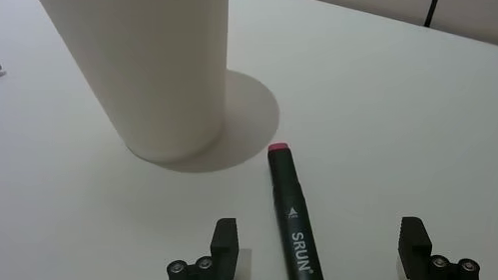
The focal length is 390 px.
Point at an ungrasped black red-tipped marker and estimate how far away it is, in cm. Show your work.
Pixel: (289, 201)
Edges: (280, 231), (310, 225)
Span in the image = √((310 − 280)² + (231 − 225)²) = 31 px
Real span ≈ 1.5 cm
Distance = focal length × real span ÷ span in the image = 390 × 1.5 ÷ 31 = 18.9 cm
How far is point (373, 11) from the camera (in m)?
0.357
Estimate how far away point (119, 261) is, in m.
0.191
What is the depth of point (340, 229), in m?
0.210
